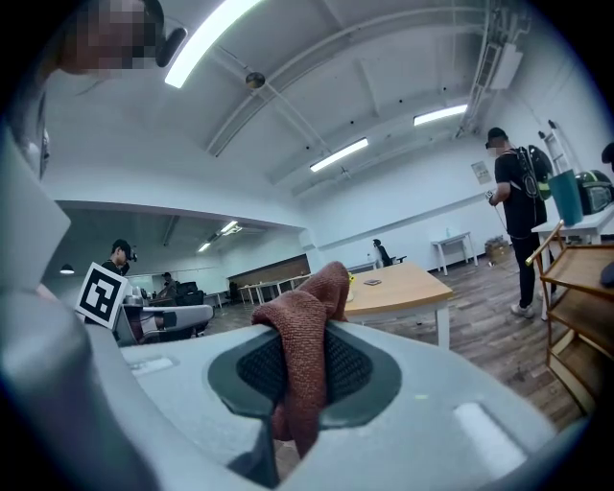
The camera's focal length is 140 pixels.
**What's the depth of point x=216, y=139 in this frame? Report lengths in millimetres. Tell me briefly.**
The z-distance from the camera to point x=216, y=139 is 1898 millimetres.

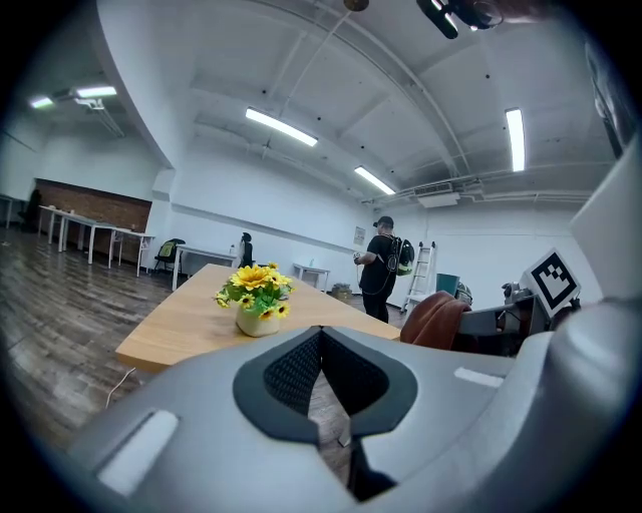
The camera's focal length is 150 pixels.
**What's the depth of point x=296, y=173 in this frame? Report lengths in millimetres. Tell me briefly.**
The z-distance from the camera to point x=296, y=173 is 3539 millimetres.

